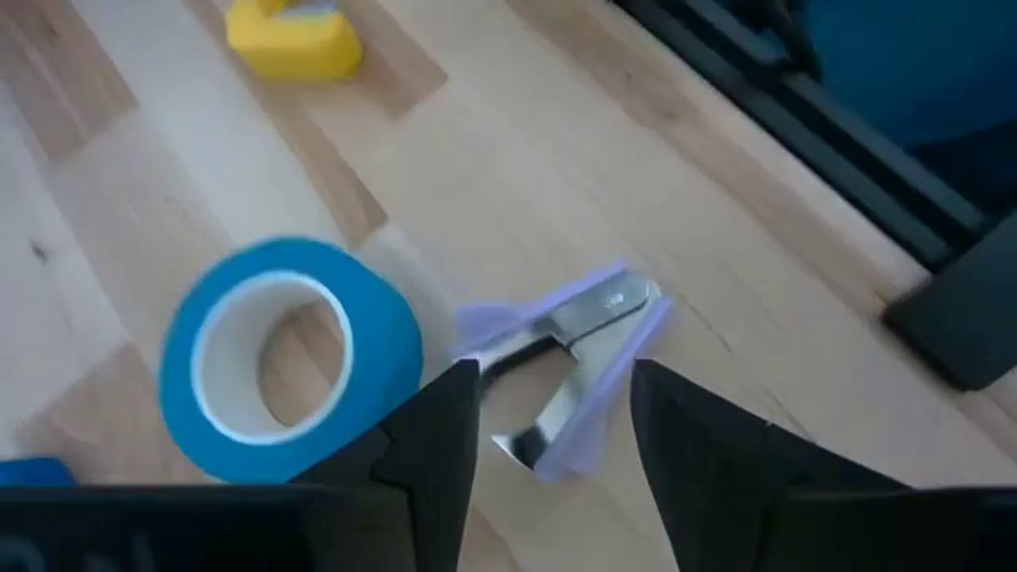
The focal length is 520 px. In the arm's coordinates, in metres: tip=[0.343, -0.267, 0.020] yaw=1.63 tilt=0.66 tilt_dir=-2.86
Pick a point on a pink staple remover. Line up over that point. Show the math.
Pink staple remover: pixel (601, 315)
Spot straight below the gripper: (566, 390)
Offset right in the image: about 0.010 m
Offset up in the image: about 0.019 m
Image right, in the arm's axes = (cos(yaw), sin(yaw)) = (cos(1.63), sin(1.63)) = (-0.059, 0.998)
Image up, in the arm's axes = (-sin(yaw), cos(yaw)) = (-0.998, -0.059)
Move = offset right * image right + offset up * image up = 0.010 * (-0.059, 0.998) + 0.019 * (-0.998, -0.059) = (-0.020, 0.009) m
Goal = tip + move = (0.343, -0.267) + (-0.020, 0.009) = (0.323, -0.258) m
Length of the move = sqrt((-0.020)^2 + 0.009^2) = 0.022 m
Already lined up (within 0.02 m)? 0.022 >= 0.02, so no
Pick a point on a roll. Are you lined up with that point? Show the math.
Roll: pixel (291, 272)
Spot straight below the gripper: (566, 390)
Offset right in the image: about -0.067 m
Offset up in the image: about 0.029 m
Image right, in the arm's axes = (cos(yaw), sin(yaw)) = (cos(1.63), sin(1.63)) = (-0.059, 0.998)
Image up, in the arm's axes = (-sin(yaw), cos(yaw)) = (-0.998, -0.059)
Move = offset right * image right + offset up * image up = -0.067 * (-0.059, 0.998) + 0.029 * (-0.998, -0.059) = (-0.025, -0.069) m
Goal = tip + move = (0.343, -0.267) + (-0.025, -0.069) = (0.318, -0.336) m
Length of the move = sqrt((-0.025)^2 + (-0.069)^2) = 0.073 m
Lined up (within 0.02 m)? 0.073 >= 0.02, so no
